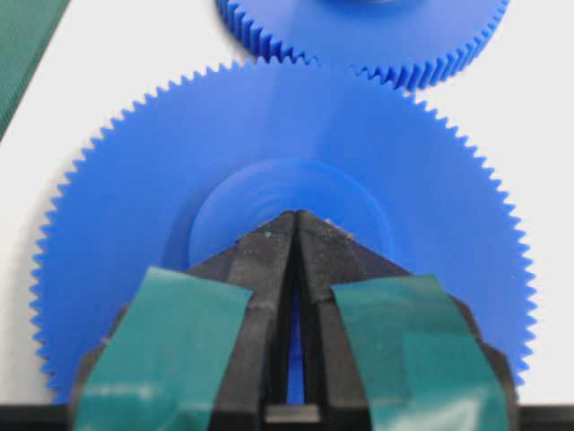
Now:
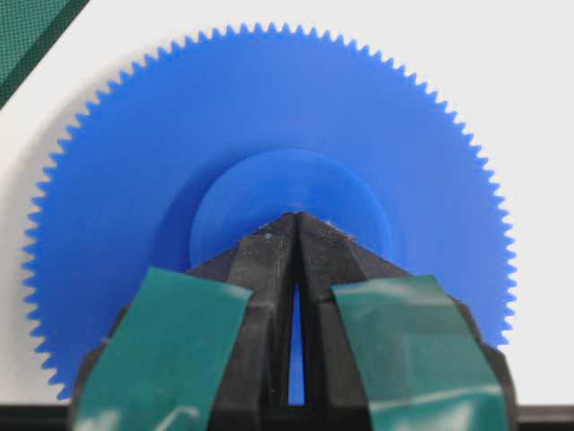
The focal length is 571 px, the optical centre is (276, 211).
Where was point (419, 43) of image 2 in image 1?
out of view
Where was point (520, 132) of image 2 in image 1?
out of view
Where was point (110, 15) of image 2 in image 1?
out of view
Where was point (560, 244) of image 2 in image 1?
out of view
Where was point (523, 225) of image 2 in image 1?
out of view
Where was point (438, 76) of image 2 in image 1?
out of view
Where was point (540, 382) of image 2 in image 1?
out of view
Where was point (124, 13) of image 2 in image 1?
out of view
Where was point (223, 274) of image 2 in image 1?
on the gripper
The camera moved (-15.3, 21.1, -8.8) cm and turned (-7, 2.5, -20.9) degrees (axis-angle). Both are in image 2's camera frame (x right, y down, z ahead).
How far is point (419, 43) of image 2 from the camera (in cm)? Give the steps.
Same point in image 1: out of view, so can't triangulate
Estimated depth: about 18.3 cm
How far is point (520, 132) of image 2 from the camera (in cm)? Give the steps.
Same point in image 1: out of view, so can't triangulate
Estimated depth: about 18.6 cm
